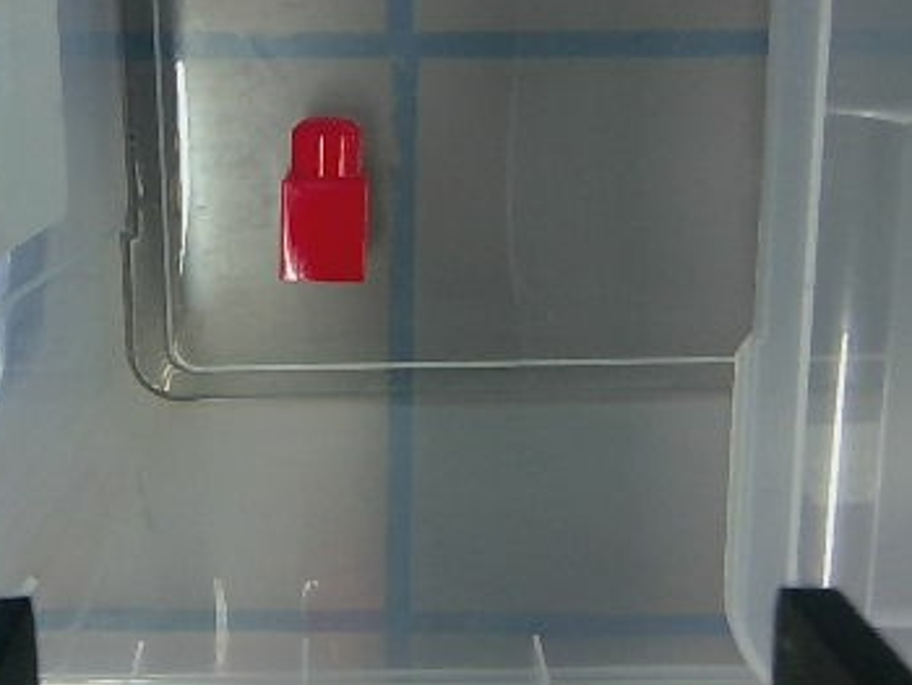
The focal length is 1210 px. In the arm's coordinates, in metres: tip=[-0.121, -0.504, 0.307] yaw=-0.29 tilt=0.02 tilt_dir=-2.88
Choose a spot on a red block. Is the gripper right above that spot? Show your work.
Red block: at (324, 194)
Spot straight below the gripper: (358, 250)
Offset right in the image ≈ -0.012 m
Offset up in the image ≈ 0.020 m
Image right, in the arm's axes = (cos(yaw), sin(yaw)) = (cos(-0.29), sin(-0.29)) = (0.958, -0.286)
Image up, in the arm's axes = (-sin(yaw), cos(yaw)) = (0.286, 0.958)
Move = offset right × image right + offset up × image up = -0.012 × (0.958, -0.286) + 0.020 × (0.286, 0.958) = (-0.006, 0.023) m
New position = tip + move = (-0.121, -0.504) + (-0.006, 0.023) = (-0.127, -0.481) m
Length of the move = √((-0.006)² + 0.023²) = 0.024 m
Lined up (within 0.02 m)? 0.024 ≥ 0.02, so no
